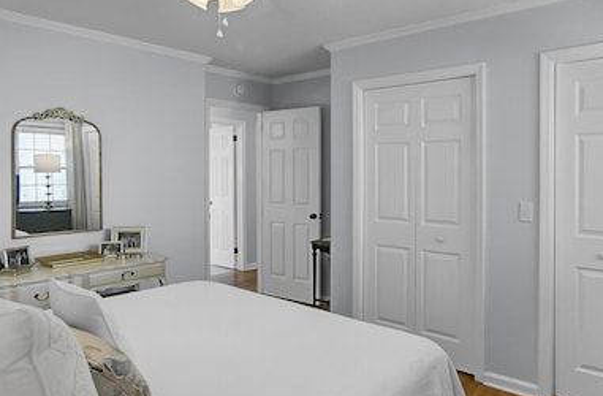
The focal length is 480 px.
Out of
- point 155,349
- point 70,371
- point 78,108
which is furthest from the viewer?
point 78,108

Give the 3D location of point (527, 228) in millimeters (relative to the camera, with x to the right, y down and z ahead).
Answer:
(1402, 187, 2983)

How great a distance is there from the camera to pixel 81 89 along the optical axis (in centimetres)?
354

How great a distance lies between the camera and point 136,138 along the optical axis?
12.7ft

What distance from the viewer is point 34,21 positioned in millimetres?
3236

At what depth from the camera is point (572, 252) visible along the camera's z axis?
2.86m

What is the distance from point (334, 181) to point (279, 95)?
1.91 meters

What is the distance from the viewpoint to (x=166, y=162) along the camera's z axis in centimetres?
409

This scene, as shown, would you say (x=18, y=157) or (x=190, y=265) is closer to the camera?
(x=18, y=157)

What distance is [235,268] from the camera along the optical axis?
21.2ft

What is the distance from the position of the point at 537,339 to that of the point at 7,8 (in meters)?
3.93

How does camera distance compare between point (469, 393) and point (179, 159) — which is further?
point (179, 159)

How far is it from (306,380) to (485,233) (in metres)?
1.97

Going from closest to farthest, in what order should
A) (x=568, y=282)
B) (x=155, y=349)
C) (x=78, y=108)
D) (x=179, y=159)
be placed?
(x=155, y=349) < (x=568, y=282) < (x=78, y=108) < (x=179, y=159)

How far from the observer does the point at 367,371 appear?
1.69 meters

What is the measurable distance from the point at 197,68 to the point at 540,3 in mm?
2786

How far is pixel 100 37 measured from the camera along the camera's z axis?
3.59 metres

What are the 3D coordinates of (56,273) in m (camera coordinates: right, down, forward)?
(-1.56, 0.47, 3.10)

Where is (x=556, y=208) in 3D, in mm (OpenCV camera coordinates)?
(1532, 58, 2889)

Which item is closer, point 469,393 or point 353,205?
point 469,393

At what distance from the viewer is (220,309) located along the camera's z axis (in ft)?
7.87

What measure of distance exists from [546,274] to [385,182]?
1.26 meters

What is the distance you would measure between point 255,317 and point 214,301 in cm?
36
